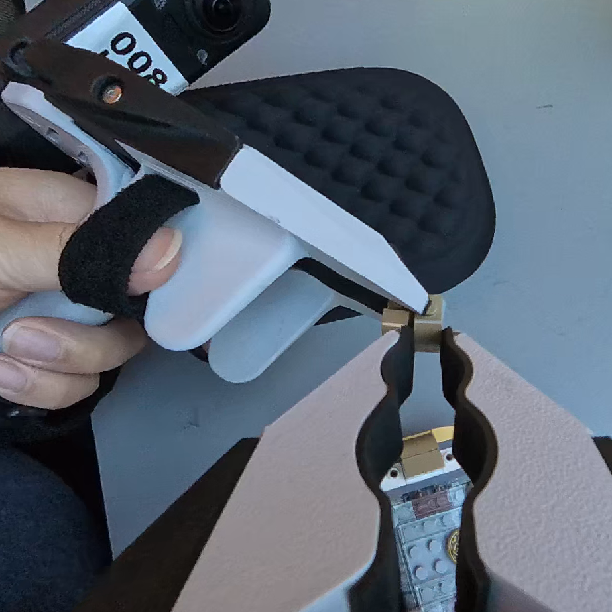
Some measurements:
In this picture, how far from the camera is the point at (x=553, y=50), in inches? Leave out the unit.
12.2
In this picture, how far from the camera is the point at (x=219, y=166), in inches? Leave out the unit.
6.3
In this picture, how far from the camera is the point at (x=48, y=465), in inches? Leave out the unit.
11.1
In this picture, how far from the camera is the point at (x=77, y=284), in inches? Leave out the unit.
6.6
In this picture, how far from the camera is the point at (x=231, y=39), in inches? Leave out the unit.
9.8
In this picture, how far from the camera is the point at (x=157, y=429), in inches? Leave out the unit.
9.8
